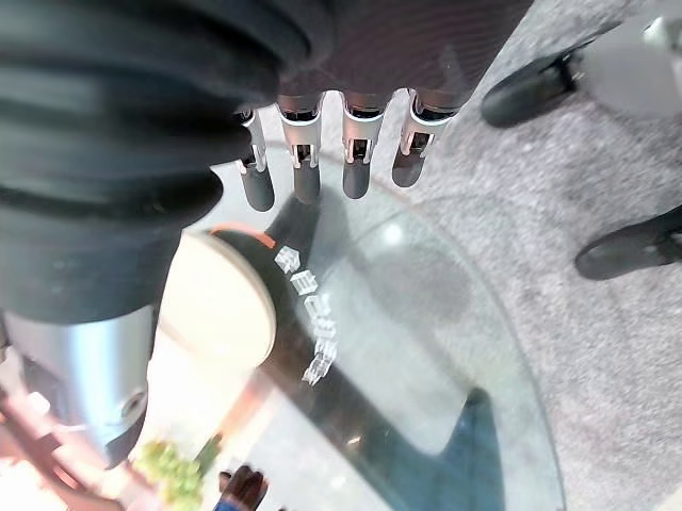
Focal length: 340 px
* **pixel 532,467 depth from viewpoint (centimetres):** 83.3
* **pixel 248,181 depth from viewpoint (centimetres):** 15.0
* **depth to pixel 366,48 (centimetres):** 6.8
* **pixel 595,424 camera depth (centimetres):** 71.8
